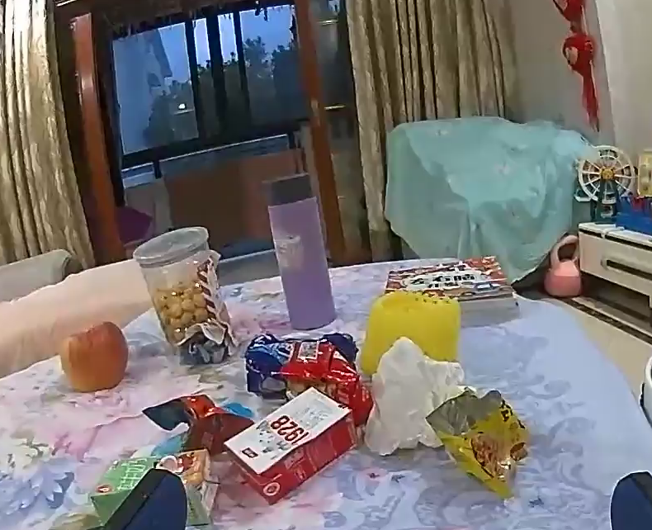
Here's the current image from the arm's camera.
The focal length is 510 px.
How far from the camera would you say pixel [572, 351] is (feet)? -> 1.4
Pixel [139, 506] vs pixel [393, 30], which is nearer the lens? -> pixel [139, 506]
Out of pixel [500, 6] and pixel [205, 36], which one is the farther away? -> pixel [205, 36]
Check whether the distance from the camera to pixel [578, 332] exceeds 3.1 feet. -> nope
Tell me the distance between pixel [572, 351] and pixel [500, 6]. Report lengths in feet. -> 9.8
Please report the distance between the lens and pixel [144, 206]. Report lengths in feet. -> 12.8
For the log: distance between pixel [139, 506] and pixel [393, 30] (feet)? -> 9.8
